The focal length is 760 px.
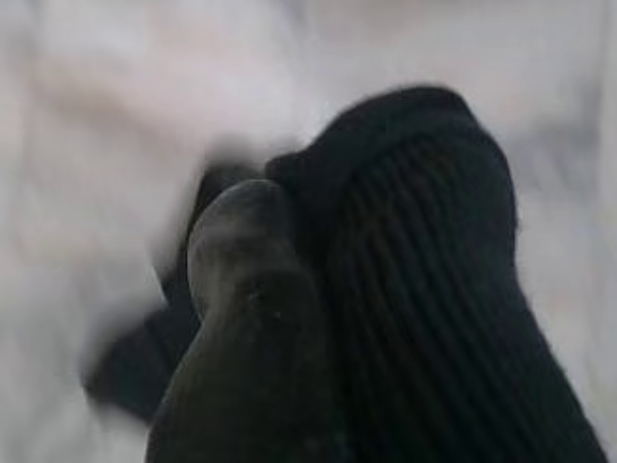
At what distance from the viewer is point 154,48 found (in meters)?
0.762

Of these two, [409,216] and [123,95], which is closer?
[409,216]

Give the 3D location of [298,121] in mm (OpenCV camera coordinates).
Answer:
(-11, -113, 775)

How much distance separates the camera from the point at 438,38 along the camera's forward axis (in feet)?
2.641

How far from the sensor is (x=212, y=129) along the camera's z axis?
0.760m

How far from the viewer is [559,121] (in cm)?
81.2

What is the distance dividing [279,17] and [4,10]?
0.284 meters

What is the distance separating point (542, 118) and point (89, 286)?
49.8 centimetres

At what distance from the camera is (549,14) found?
0.818 m

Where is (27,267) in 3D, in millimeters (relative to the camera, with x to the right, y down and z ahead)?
(-278, 36, 737)

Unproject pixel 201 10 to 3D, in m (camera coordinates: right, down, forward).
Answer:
(-0.111, -0.230, 0.773)

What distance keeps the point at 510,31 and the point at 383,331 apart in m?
0.810

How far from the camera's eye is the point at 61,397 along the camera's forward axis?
0.730 metres

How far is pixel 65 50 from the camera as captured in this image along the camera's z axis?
755 mm

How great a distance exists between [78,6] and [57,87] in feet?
0.292

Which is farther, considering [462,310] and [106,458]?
[106,458]

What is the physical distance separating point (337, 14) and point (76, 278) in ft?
1.253

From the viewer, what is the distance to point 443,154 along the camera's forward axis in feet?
0.239

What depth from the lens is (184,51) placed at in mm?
765

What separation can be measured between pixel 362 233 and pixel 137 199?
27.54 inches

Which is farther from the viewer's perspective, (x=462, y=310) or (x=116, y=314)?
(x=116, y=314)
